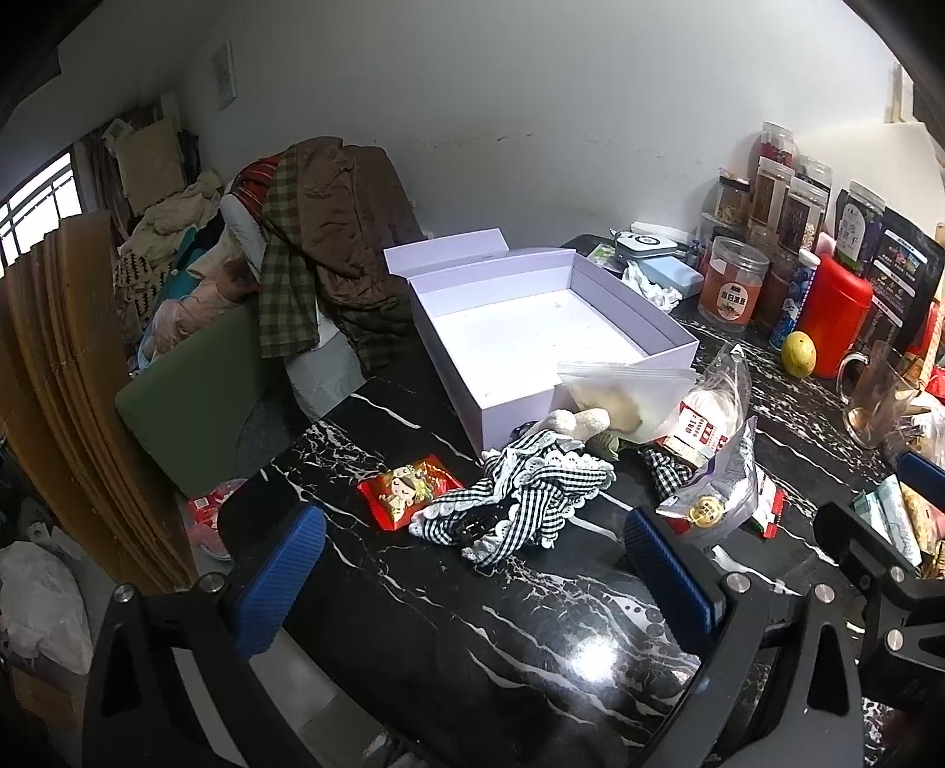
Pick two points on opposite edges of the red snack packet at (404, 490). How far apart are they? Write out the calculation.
Physical size ~ 5.8 cm
Edge pixels: (370, 511), (445, 467)
Size in pixels = sqrt((445 - 370)**2 + (511 - 467)**2) = 87 px
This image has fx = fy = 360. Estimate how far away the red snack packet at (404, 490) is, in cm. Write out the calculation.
Distance = focal length * physical size / size in pixels = 360 * 5.8 / 87 = 24.0 cm
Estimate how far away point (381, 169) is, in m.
0.76
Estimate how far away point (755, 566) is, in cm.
18.5
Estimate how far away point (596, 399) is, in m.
0.24
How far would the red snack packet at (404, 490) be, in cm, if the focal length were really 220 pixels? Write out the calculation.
Distance = focal length * physical size / size in pixels = 220 * 5.8 / 87 = 14.7 cm
